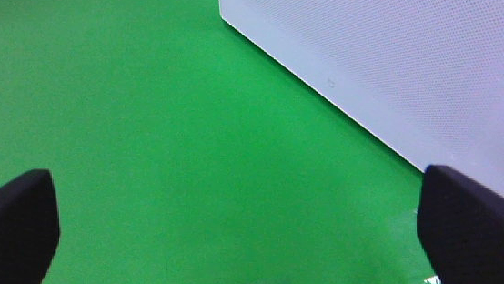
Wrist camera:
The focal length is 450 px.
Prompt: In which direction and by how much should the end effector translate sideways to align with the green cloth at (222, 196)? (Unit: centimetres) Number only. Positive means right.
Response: -1.2

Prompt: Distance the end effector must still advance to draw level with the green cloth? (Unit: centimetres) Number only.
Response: 22.9

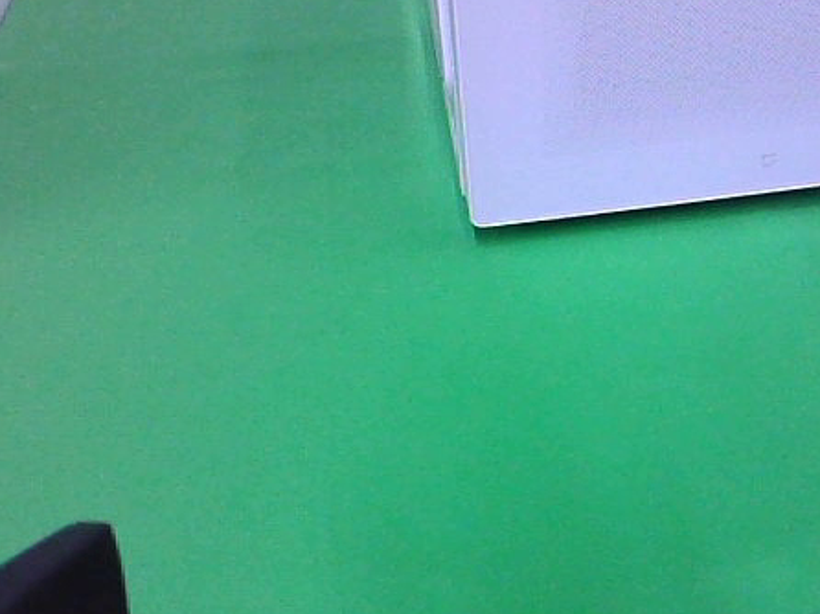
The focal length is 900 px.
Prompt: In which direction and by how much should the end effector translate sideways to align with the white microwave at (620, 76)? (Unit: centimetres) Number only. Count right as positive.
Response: 6.7

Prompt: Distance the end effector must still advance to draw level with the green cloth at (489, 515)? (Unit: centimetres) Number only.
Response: 25.5

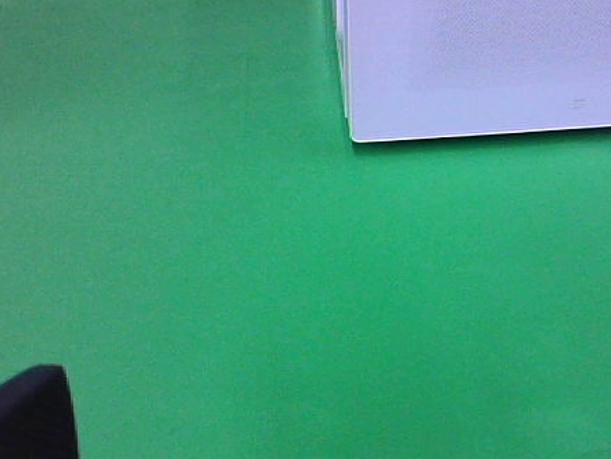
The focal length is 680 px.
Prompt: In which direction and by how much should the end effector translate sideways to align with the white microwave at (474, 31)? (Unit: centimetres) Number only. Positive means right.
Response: 8.6

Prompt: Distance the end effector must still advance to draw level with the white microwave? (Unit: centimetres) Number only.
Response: 37.5

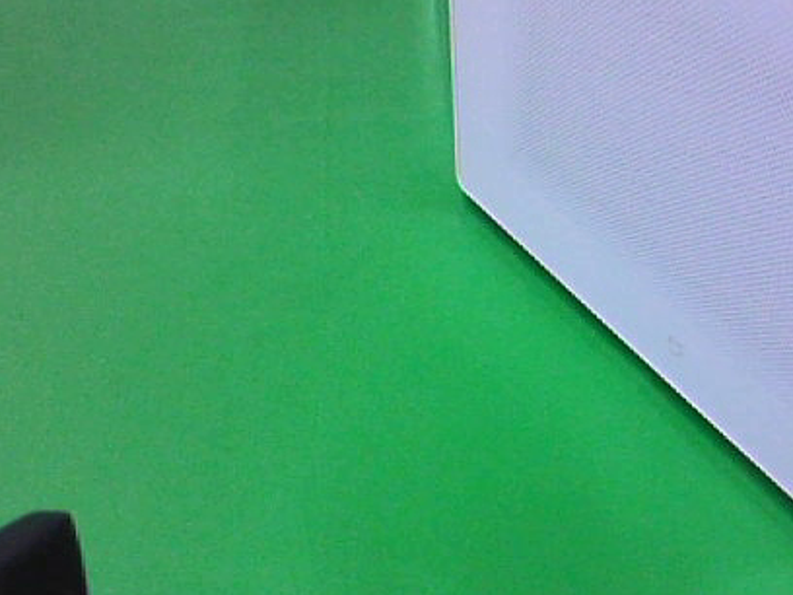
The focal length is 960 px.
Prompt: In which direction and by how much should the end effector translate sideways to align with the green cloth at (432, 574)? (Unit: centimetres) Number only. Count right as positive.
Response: -1.5

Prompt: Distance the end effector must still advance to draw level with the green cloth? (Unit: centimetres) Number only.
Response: 22.6

